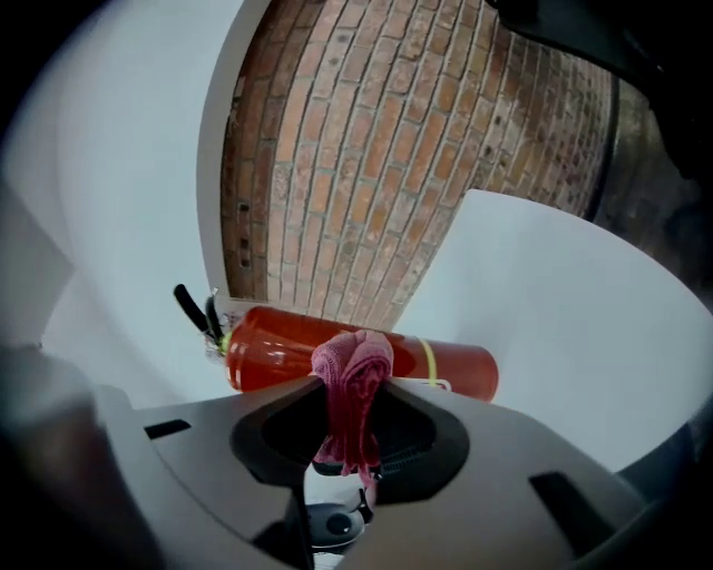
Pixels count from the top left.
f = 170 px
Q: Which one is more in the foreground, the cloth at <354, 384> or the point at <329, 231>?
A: Depth-wise, of the cloth at <354, 384> and the point at <329, 231>, the nearer is the cloth at <354, 384>.
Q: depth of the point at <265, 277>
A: The distance between the lens and the point at <265, 277> is 23.0 inches.
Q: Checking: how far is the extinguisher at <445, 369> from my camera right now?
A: The z-distance from the camera to the extinguisher at <445, 369> is 8.0 inches.
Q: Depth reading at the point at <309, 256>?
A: By my estimate, the point at <309, 256> is 21.0 inches from the camera.
